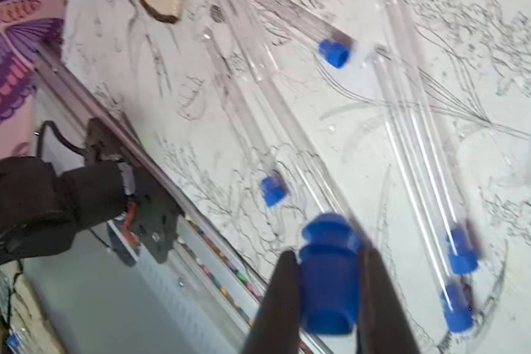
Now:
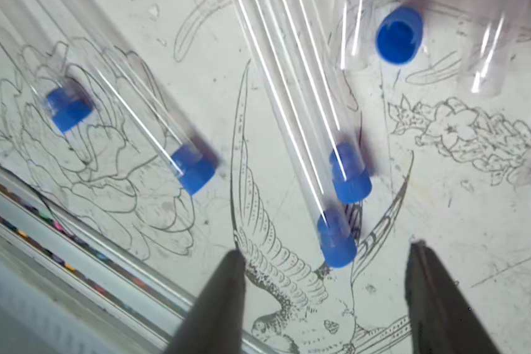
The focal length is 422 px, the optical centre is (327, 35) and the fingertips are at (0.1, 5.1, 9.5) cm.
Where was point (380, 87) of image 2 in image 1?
[479, 188]
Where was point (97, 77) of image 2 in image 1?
[293, 171]
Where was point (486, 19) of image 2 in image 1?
out of view
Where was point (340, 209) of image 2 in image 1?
[459, 288]
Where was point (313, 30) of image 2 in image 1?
[433, 145]
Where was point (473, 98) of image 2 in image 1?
out of view
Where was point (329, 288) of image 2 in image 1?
out of view
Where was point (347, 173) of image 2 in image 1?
[458, 251]
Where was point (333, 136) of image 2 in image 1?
[447, 223]
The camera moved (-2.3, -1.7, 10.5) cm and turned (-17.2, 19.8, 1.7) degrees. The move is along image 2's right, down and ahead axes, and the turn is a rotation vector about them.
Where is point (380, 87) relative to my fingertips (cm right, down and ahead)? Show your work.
Same point in image 1: (479, 188)
Lens distortion: small
Corrected for the turn = (479, 188) rotated by (17.2, -19.8, -1.7) degrees = (324, 47)
Disparity in x = 324 - 380 = -56 px
Pixels from centre = 324 - 327 = -3 px
Depth = (focal length · move right - pixels from centre · move ahead) / disparity = (422 · (-2.3) - (-3) · 10.5) / (-56) = (-970.6 - (-31.5)) / (-56) = -939.1 / (-56) = 16.8 cm
Right of the camera ≈ 2.1 cm
Down from the camera ≈ 1.9 cm
Offset = (right, down, depth) - fingertips = (2.1, 1.9, 16.8) - (0.1, 5.1, 9.5) = (2.0, -3.2, 7.3) cm
Between the fingers? no
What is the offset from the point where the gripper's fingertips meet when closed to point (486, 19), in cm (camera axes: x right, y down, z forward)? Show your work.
Same point in image 1: out of view, so can't triangulate
Depth by eye ≈ 14.8 cm
Right of the camera = (x - centre x) · depth / focal length = (486 - 327) · 14.8 / 422 = 5.6 cm
Down from the camera = (y - centre y) · depth / focal length = (19 - 35) · 14.8 / 422 = -0.6 cm
Offset = (right, down, depth) - fingertips = (5.6, -0.6, 14.8) - (0.1, 5.1, 9.5) = (5.5, -5.7, 5.3) cm
Between the fingers? no
